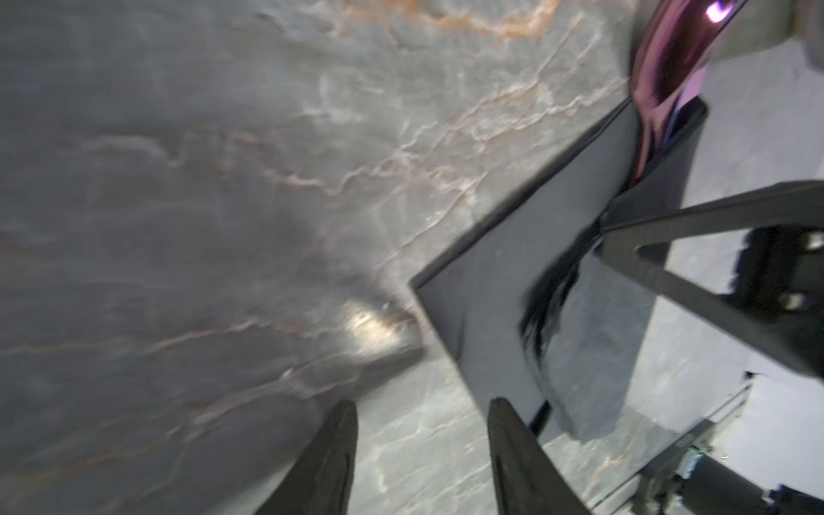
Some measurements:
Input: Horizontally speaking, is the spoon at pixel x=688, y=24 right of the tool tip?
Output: yes
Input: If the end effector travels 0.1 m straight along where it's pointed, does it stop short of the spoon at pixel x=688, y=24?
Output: no
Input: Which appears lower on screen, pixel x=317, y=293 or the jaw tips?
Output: the jaw tips
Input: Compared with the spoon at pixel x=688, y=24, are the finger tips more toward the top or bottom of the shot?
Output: bottom
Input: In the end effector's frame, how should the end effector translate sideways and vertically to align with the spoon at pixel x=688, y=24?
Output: right by 0.113 m, up by 0.113 m
